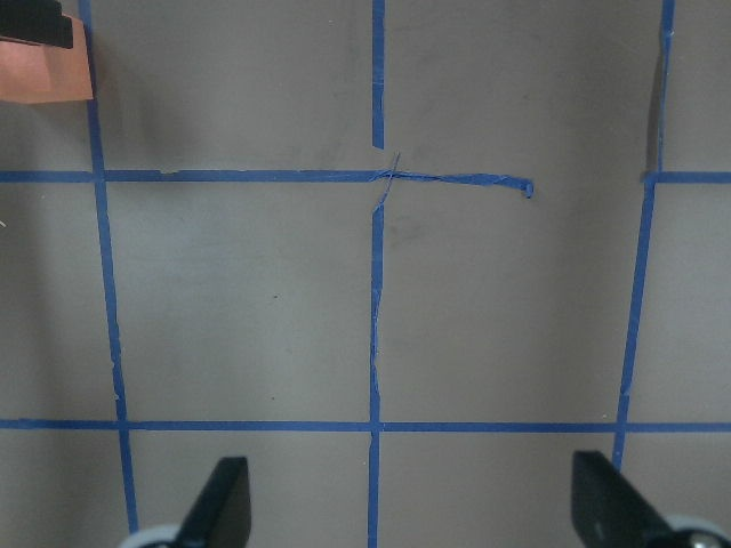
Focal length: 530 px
Operator: For the orange block located at (37, 73), what's the left/right correction for the gripper? I need it in centimetres. A rough figure will do.
Robot: Left by 26 centimetres.
Operator: How far into the scene is the orange block located at (37, 73), counting from the camera? I need it in centimetres. A rough figure will do.
Robot: 40 centimetres.
